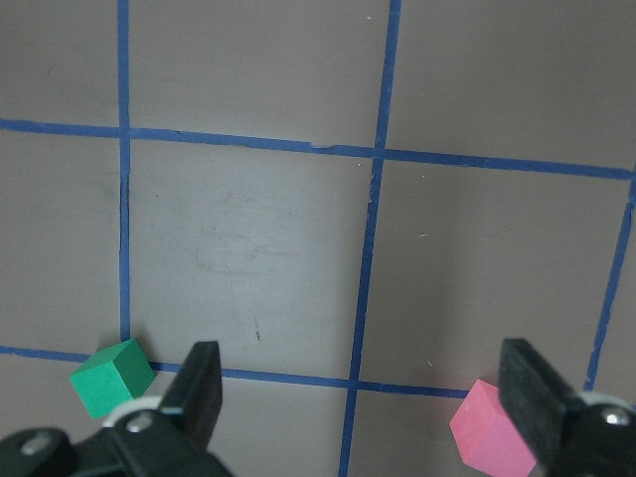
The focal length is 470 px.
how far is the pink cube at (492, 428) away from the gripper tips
30.8 cm
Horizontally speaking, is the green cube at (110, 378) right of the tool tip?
No
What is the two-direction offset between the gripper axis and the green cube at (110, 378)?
21.3 cm left, 14.2 cm down
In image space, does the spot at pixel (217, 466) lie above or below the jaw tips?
Below
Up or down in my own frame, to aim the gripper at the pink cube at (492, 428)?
Down
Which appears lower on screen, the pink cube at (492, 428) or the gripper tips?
The pink cube at (492, 428)
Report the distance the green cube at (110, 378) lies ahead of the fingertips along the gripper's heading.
23.5 cm
